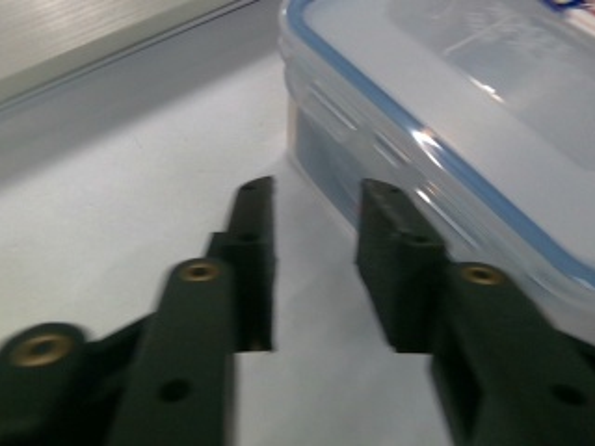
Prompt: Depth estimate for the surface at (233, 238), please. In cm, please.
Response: 8.3 centimetres

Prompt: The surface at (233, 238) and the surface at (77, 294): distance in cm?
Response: 8.9 centimetres

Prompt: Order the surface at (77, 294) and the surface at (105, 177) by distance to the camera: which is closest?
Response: the surface at (77, 294)

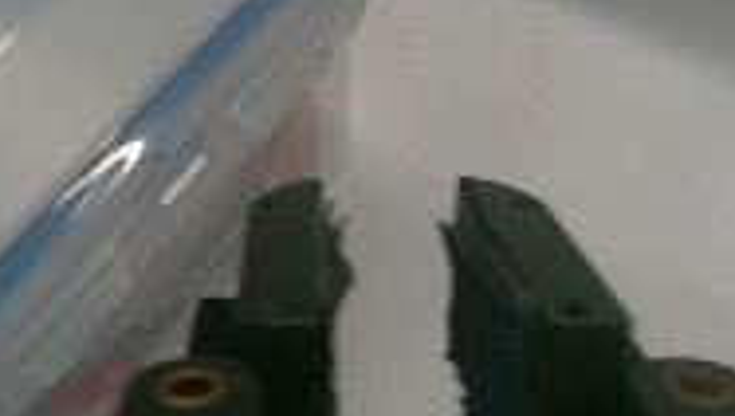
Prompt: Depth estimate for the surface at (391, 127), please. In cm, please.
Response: 18.9 centimetres

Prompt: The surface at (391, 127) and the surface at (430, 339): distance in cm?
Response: 5.0 centimetres

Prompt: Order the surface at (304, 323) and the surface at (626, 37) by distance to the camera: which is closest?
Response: the surface at (304, 323)

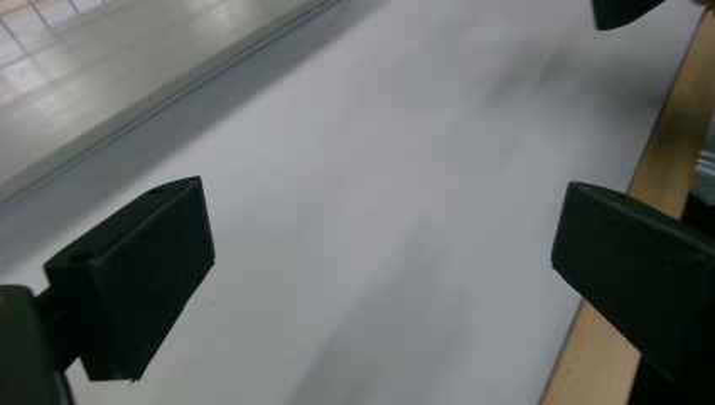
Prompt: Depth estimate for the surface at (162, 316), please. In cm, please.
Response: 7.3 centimetres

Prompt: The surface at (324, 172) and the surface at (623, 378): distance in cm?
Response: 16.8 centimetres

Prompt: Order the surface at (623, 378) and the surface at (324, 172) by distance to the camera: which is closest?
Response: the surface at (623, 378)

